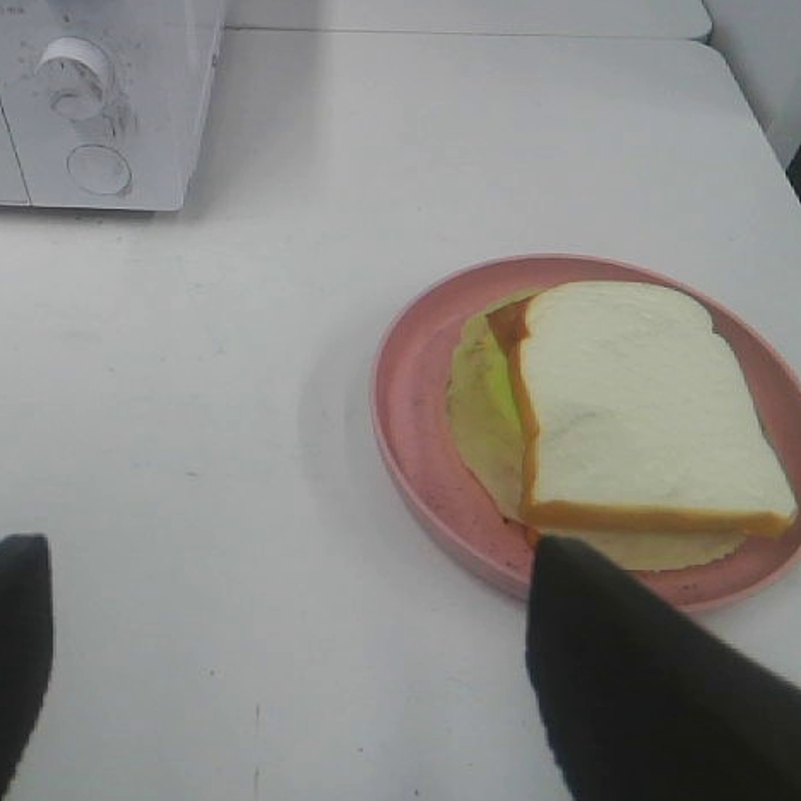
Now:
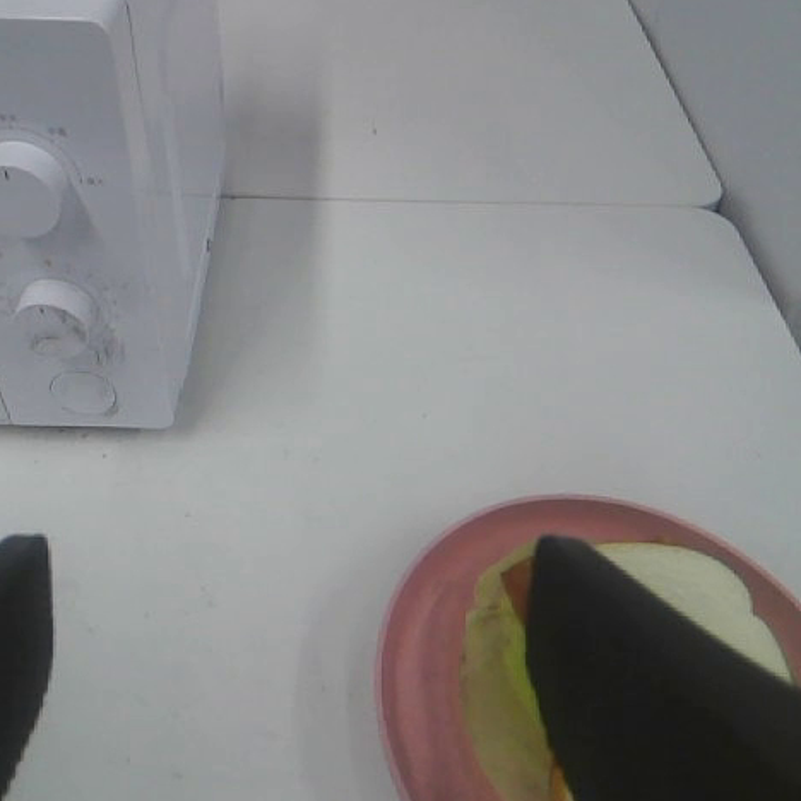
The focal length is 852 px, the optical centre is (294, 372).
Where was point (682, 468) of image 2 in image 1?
[659, 247]
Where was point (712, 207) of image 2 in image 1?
[702, 40]
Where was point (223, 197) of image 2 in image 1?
[227, 28]
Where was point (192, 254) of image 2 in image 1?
[199, 54]
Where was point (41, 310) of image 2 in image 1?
[61, 64]
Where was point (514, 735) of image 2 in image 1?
[493, 432]
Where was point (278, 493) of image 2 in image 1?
[282, 269]
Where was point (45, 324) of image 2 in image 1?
[64, 79]
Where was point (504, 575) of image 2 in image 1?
[489, 317]
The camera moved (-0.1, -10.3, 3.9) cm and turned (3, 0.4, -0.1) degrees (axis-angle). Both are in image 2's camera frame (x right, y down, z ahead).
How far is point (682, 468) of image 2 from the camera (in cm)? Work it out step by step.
Same point in image 1: (659, 247)
Lens distortion: small
Without the rotation = (659, 247) rotated by (-3, -0.4, 0.1) degrees = (650, 293)
Shift in y = 293 − 468 = -175 px
Pixels from centre = 293 − 372 = -79 px
Depth = (focal length × move down − pixels from centre × move ahead) ÷ shift = (852 × (-10.3) − (-79) × 3.9) ÷ (-175) = (-8775.6 − (-308.1)) ÷ (-175) = -8467.5 ÷ (-175) = 48.4 cm
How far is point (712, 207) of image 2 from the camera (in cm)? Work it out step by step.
Same point in image 1: (702, 40)
Lens distortion: small
Without the rotation = (702, 40) rotated by (-3, -0.4, 0.1) degrees = (688, 92)
Shift in y = 92 − 207 = -115 px
Pixels from centre = 92 − 372 = -280 px
Depth = (focal length × move down − pixels from centre × move ahead) ÷ shift = (852 × (-10.3) − (-280) × 3.9) ÷ (-115) = (-8775.6 − (-1092)) ÷ (-115) = -7683.6 ÷ (-115) = 66.8 cm
